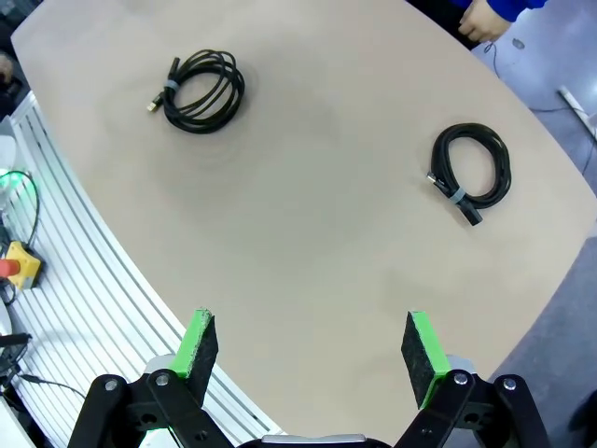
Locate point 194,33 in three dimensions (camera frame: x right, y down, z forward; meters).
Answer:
(-0.174, -0.328, 0.469)

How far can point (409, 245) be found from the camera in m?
0.41

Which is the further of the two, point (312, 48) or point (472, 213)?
point (312, 48)

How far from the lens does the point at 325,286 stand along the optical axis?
0.41m

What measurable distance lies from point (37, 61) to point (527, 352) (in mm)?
1980

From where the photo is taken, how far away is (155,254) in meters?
0.42

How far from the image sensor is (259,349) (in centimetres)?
40.3

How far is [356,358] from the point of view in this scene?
397 mm

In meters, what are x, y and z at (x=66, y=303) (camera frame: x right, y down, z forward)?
(-0.482, 0.147, 0.568)

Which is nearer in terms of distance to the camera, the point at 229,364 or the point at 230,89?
the point at 229,364

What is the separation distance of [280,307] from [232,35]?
1.363ft

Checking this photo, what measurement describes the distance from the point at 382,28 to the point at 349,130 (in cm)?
20.0

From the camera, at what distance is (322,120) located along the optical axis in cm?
43.8

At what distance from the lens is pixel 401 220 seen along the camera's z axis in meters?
0.42

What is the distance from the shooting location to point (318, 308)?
1.336 feet

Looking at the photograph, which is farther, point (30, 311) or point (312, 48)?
point (30, 311)

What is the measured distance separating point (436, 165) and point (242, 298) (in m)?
0.30
